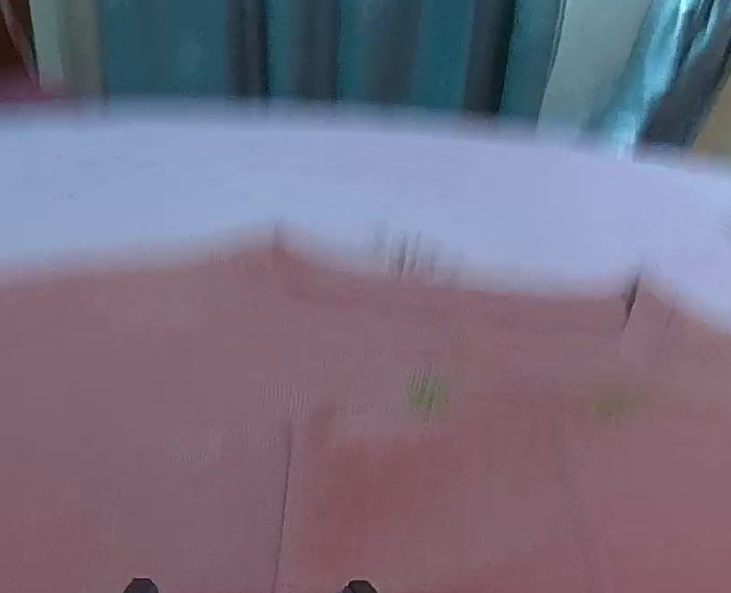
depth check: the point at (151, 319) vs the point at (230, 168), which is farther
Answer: Comparing the point at (151, 319) with the point at (230, 168), the object at greater depth is the point at (230, 168).
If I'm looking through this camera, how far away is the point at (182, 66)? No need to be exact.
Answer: In camera coordinates, the point at (182, 66) has a depth of 1192 mm.
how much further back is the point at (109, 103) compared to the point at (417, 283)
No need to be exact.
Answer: The range offset of the point at (109, 103) beyond the point at (417, 283) is 956 mm.
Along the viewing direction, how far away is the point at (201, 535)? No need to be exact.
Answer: The estimated depth of the point at (201, 535) from the camera is 148 mm.
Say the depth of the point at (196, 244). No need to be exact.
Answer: Along the camera's viewing axis, the point at (196, 244) is 303 mm out.
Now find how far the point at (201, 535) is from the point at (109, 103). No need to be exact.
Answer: From the point at (109, 103) to the point at (201, 535) it is 1275 mm.
